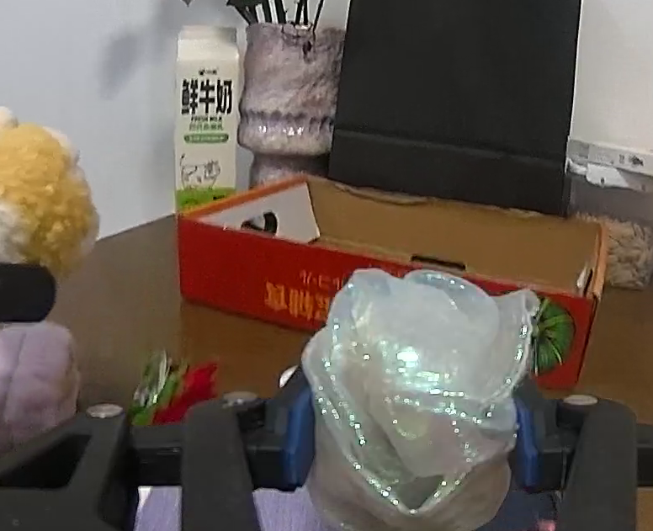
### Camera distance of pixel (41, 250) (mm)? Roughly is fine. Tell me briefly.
The distance from the camera to pixel (41, 250) is 195 millimeters.

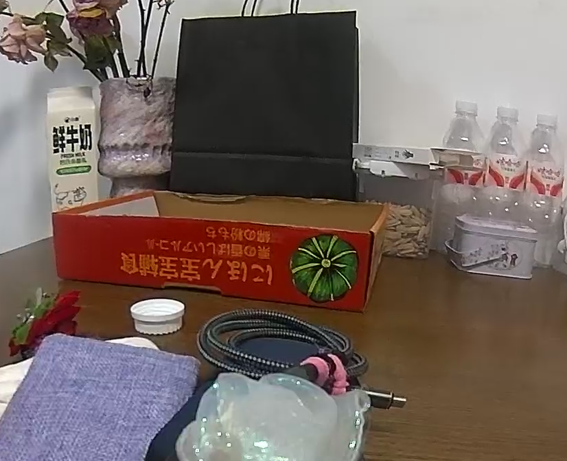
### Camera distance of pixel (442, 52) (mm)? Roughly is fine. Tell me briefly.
The distance from the camera to pixel (442, 52) is 711 millimeters.

